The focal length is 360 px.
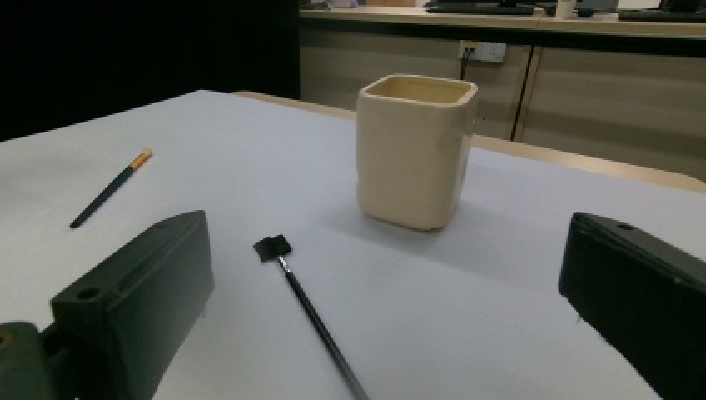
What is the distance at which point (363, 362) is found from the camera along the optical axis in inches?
7.89

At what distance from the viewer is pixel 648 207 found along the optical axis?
34.0cm

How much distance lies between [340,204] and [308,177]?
0.213 ft

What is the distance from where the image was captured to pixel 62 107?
2.768 feet

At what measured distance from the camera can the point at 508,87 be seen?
4.641ft

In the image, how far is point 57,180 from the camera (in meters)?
0.387

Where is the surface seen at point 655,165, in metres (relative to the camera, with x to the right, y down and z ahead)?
(1.066, -0.117, 1.263)

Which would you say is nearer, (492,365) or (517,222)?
(492,365)

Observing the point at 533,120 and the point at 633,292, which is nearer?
the point at 633,292

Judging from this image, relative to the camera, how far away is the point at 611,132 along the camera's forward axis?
4.259ft

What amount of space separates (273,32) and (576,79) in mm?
1112

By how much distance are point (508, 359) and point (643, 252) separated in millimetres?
161

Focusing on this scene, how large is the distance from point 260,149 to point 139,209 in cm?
16.4

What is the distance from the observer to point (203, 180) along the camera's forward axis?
15.18 inches

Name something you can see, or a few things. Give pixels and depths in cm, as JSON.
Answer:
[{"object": "black-headed brush", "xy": [308, 310], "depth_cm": 22.9}]

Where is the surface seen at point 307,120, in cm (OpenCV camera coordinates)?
(-6.9, -11.8, 54.9)

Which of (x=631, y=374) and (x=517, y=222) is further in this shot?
(x=517, y=222)

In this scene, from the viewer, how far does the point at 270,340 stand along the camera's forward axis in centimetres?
21.3
